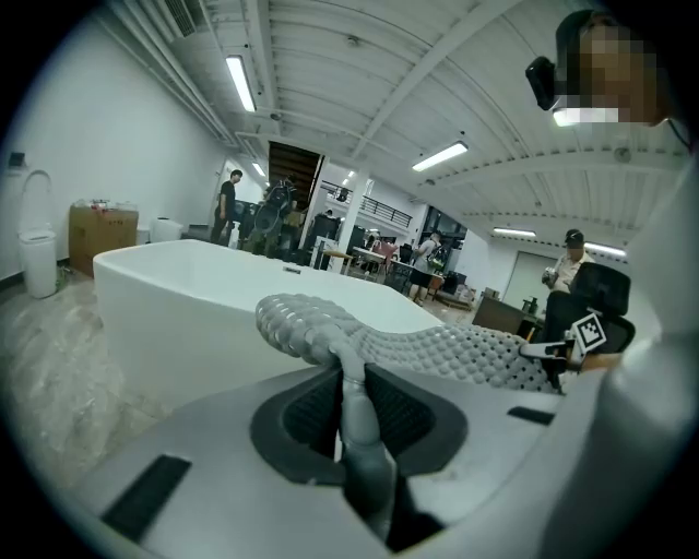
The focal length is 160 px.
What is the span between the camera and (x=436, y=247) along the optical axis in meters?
3.24

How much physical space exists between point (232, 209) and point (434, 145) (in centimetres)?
378.6

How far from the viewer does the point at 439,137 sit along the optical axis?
6.355ft

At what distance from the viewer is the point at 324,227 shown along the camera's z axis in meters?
3.68

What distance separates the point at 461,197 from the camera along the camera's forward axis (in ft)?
11.41

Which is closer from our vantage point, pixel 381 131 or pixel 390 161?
pixel 381 131

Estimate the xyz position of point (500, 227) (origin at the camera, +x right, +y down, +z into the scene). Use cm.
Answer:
(407.0, -143.7, 347.4)

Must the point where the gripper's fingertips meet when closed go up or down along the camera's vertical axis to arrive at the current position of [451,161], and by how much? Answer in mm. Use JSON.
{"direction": "up", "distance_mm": 2276}

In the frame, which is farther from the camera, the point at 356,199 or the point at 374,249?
the point at 374,249

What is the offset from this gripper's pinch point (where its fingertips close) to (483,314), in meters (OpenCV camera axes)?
(1.370, 0.313, 1.328)

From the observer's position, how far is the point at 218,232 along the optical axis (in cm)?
248.0

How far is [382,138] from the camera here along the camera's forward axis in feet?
8.12

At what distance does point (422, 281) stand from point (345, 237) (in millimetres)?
1967

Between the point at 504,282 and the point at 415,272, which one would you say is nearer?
the point at 415,272

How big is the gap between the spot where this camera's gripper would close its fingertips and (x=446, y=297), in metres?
5.61

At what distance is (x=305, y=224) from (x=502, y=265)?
245.52 inches

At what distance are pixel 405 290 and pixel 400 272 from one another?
0.55 m

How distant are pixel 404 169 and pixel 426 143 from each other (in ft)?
3.85

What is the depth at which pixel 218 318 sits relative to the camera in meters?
0.34

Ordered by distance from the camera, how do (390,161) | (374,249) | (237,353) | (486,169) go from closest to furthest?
1. (237,353)
2. (486,169)
3. (390,161)
4. (374,249)

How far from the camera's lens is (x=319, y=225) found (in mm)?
3675

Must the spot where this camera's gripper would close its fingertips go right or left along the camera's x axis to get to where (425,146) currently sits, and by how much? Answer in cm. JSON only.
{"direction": "right", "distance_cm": 130.8}

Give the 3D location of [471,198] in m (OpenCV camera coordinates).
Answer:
(2.976, -2.045, 3.320)

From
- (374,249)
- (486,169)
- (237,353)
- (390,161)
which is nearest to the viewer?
(237,353)

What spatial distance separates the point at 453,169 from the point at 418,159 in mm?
732

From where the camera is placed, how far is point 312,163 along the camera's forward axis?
12.135ft

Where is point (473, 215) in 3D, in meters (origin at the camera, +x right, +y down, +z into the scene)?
(3.597, -1.910, 4.035)
